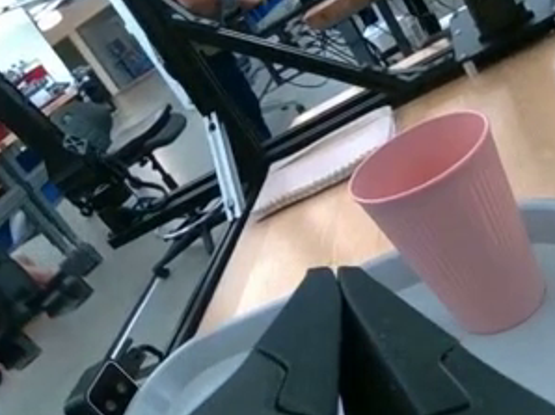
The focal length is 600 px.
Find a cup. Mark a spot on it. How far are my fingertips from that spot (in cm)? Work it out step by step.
Where the fingertips would meet: pixel (344, 291), depth ≈ 10.9 cm
Cup: pixel (431, 190), depth ≈ 28.9 cm
Forward = object depth − fingertip depth = 28.9 − 10.9 = 18.0 cm
Right of the fingertips ≈ 5.9 cm
Down from the fingertips ≈ -1.8 cm
Total distance = √(forward² + right² + down²) = √(18.0² + 5.9² + (-1.8)²) = 19.0 cm
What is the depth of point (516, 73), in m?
0.635
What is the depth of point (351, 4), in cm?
210.5
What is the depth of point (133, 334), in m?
2.884
